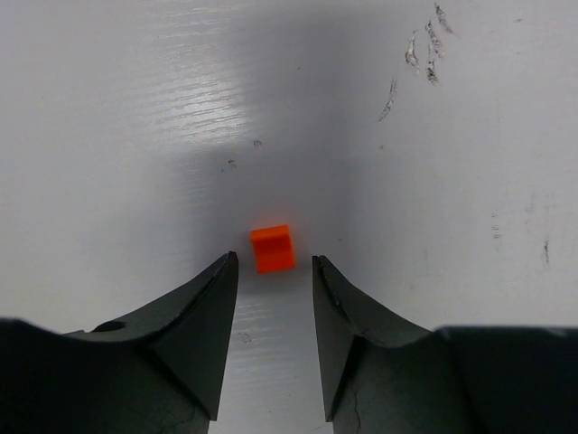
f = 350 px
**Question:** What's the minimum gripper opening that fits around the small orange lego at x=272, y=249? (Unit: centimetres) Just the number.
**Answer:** 1.7

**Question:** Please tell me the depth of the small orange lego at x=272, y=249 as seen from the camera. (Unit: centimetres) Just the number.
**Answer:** 14.9

